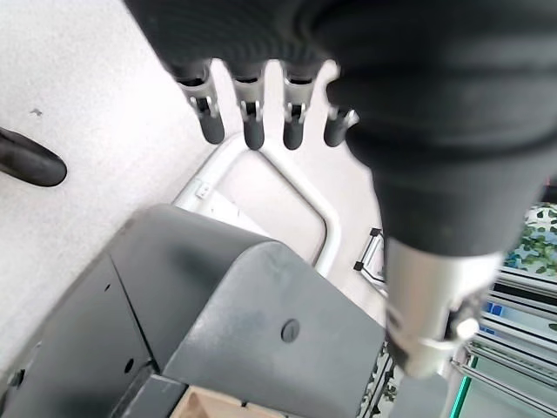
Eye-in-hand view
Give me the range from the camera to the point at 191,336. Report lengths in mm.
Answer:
about 206 millimeters
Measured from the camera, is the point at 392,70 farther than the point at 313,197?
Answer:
no
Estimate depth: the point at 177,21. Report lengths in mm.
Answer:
about 65 millimeters
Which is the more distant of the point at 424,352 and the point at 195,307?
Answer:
the point at 195,307
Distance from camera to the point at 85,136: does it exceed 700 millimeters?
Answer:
no
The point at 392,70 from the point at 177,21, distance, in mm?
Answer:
about 51 millimeters
